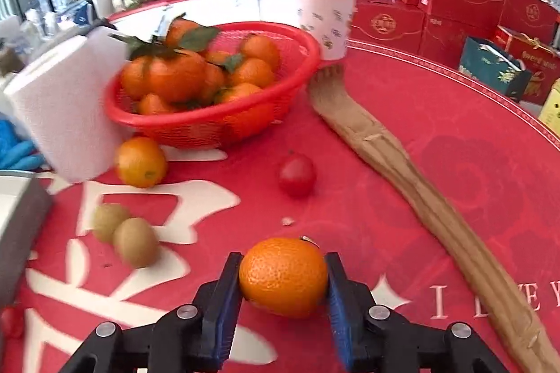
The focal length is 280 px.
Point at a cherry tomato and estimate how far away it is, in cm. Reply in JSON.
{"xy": [297, 175], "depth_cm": 15.4}
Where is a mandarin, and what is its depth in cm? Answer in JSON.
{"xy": [283, 276], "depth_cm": 9.1}
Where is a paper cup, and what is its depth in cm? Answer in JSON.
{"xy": [325, 18], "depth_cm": 23.2}
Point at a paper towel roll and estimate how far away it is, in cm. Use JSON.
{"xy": [61, 116], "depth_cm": 14.1}
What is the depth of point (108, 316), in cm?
11.9
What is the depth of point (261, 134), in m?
0.20
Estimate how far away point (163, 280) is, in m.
0.13
